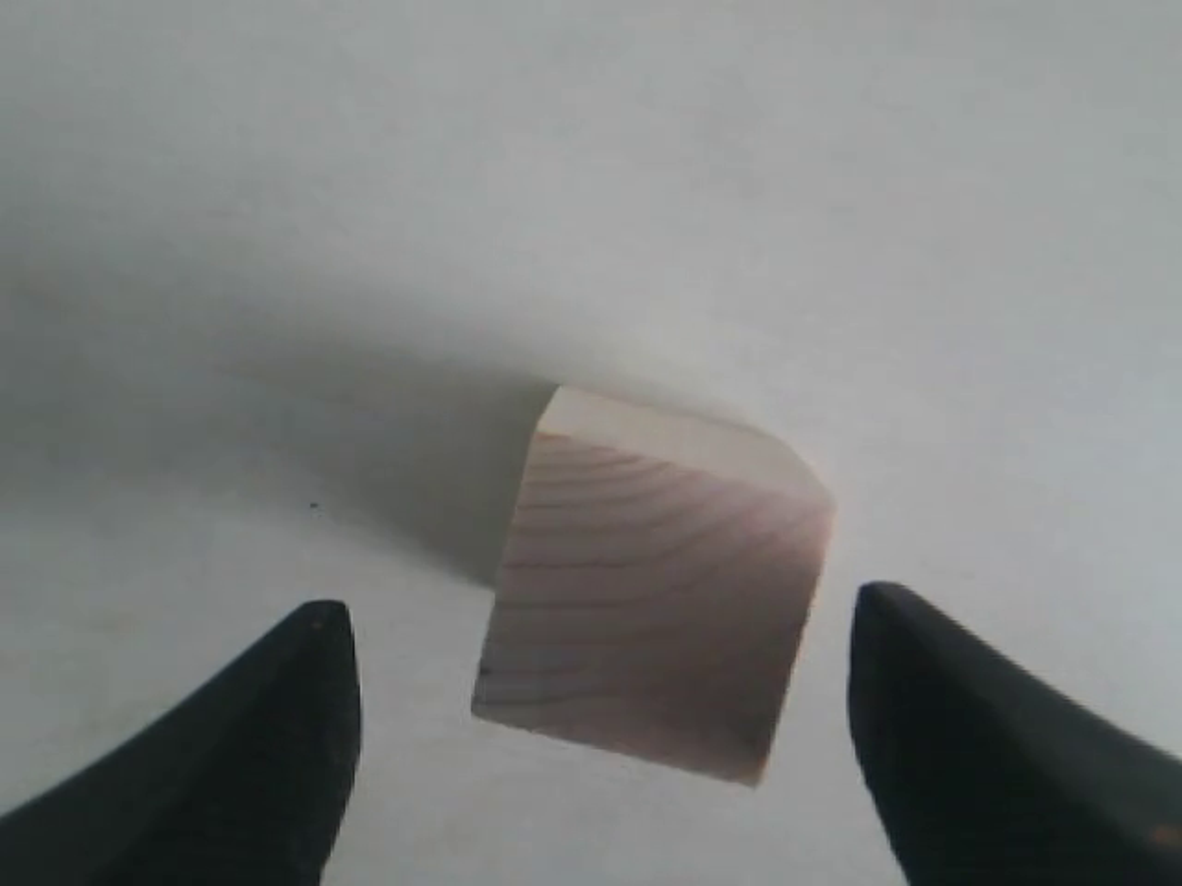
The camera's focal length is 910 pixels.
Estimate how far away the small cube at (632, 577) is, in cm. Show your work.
Actual size ≈ 3.7 cm
Edge pixels: (507, 546), (804, 621)
Size in pixels = √((804 − 507)² + (621 − 546)²) = 306 px
Distance from the camera = focal length × actual size ÷ size in pixels = 910 × 3.7 ÷ 306 = 11.0 cm
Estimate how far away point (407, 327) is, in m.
0.151
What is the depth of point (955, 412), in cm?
14.7
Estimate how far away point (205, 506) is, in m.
0.157
